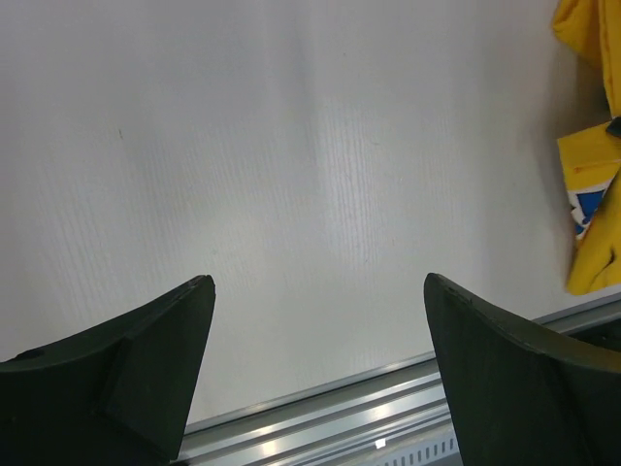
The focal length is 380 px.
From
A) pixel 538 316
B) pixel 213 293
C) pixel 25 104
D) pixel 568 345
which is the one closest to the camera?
pixel 568 345

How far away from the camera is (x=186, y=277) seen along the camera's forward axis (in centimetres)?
32.5

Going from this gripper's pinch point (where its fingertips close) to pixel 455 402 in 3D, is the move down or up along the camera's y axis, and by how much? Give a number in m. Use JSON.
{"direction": "down", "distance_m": 0.033}

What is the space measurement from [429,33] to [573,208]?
0.763 feet

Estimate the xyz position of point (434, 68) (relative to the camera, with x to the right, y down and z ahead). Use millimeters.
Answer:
(105, -146, 333)

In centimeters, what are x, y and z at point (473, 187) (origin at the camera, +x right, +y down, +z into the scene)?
(15.8, -4.6, 37.7)

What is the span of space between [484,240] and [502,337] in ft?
1.124

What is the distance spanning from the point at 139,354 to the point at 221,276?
0.815ft

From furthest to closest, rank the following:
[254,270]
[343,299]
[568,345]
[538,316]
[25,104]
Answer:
[538,316], [343,299], [254,270], [25,104], [568,345]

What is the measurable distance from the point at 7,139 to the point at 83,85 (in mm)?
65

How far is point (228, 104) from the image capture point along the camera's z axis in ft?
0.975

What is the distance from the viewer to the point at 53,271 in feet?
0.971

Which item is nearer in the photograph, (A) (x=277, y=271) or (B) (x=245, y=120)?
(B) (x=245, y=120)

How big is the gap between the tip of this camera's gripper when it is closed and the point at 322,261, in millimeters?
205

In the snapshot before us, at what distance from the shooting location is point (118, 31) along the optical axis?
10.45 inches

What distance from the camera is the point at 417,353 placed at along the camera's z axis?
0.418 m

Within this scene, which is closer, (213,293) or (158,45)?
(213,293)

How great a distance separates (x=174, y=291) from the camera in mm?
122

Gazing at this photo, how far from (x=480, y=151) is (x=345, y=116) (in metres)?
0.144

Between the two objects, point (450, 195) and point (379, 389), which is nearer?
point (450, 195)

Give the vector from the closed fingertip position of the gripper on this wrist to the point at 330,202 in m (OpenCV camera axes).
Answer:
(0.012, -0.047, 0.192)

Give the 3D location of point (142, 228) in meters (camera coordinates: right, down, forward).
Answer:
(-0.140, -0.004, 0.305)

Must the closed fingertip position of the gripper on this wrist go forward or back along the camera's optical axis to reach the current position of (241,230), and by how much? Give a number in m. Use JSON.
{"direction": "forward", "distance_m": 0.177}

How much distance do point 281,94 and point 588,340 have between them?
480mm

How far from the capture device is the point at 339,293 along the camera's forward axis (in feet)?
1.206

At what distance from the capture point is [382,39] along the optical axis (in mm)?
315

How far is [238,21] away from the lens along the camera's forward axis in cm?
28.4
